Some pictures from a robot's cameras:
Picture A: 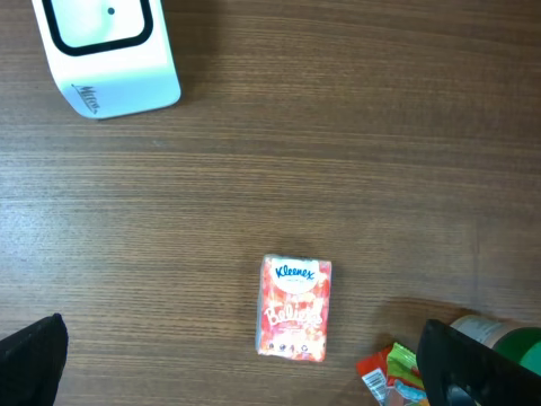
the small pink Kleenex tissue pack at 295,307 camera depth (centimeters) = 27.1
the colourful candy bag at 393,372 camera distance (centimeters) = 29.1
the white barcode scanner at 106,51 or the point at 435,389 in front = point at 435,389
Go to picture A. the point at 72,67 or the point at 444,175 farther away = point at 444,175
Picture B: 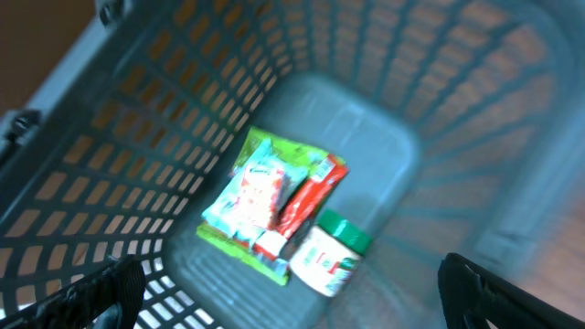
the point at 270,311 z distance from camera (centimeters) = 36.0
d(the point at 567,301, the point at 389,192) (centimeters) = 25.6
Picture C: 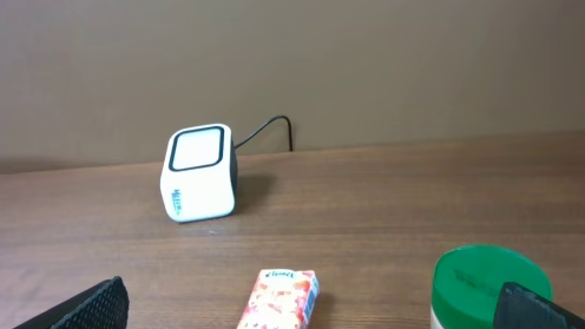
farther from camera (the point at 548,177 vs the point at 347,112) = point at 347,112
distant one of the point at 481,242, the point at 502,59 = point at 502,59
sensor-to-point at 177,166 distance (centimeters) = 50.1
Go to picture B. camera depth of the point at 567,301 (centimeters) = 36.5
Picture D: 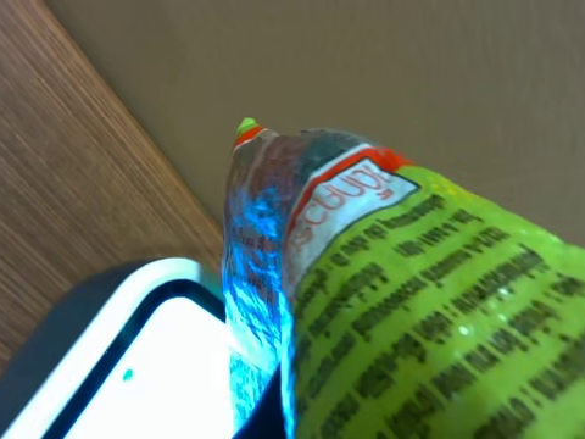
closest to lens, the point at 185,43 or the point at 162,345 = point at 162,345
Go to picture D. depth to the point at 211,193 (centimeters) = 26.8
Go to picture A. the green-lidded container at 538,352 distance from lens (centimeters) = 23.0
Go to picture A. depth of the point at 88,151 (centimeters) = 30.5
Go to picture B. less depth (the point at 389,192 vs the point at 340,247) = point at 340,247
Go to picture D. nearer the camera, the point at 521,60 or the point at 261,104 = point at 521,60
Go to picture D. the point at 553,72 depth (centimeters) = 14.6
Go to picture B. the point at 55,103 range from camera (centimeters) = 16.0
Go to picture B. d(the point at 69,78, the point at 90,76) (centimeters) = 1.1
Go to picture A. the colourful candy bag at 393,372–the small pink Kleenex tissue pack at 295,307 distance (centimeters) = 9.7
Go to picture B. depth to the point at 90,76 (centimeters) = 16.7
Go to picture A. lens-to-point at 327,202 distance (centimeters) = 31.8
